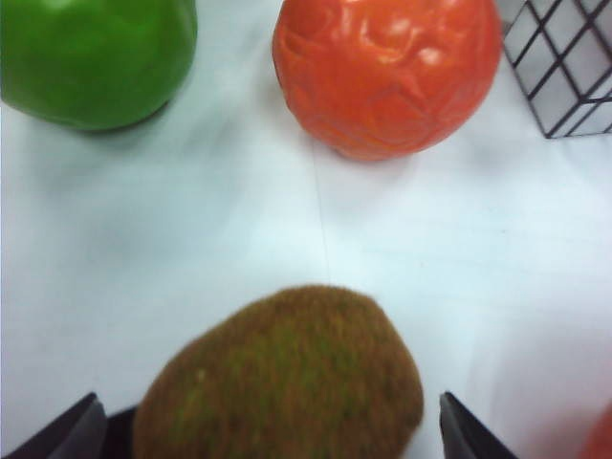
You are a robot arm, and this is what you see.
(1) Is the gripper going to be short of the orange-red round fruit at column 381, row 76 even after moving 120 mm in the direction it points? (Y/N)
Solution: N
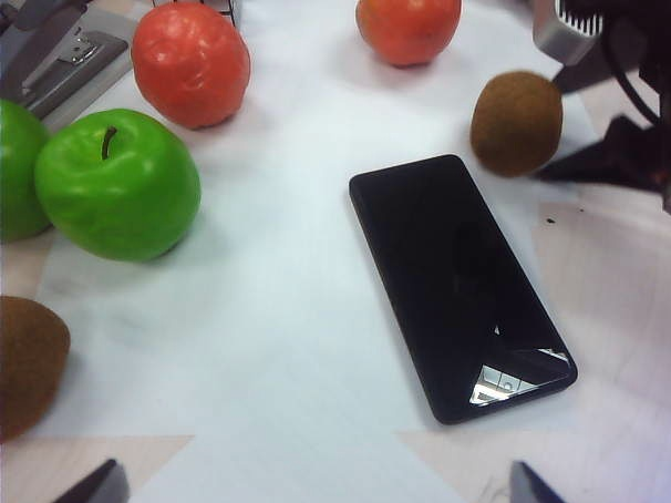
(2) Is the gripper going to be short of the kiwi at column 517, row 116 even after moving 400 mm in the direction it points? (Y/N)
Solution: N
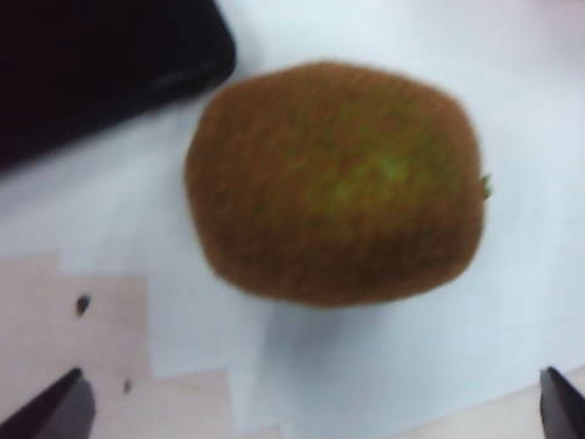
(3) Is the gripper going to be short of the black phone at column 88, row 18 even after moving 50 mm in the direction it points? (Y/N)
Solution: Y
